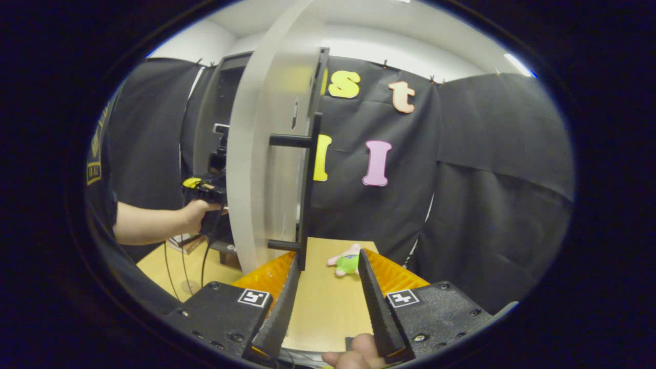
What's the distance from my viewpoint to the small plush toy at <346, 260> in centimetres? about 62.6 cm
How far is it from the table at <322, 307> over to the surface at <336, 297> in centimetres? about 7.6 cm
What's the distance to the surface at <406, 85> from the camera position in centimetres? about 76.8 cm
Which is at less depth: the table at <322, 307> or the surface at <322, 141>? the table at <322, 307>
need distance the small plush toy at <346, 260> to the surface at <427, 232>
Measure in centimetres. about 64.2 cm
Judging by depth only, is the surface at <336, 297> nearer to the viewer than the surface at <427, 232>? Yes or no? yes
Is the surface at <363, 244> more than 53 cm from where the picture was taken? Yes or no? yes
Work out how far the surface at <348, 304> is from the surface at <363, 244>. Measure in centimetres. about 44.0 cm
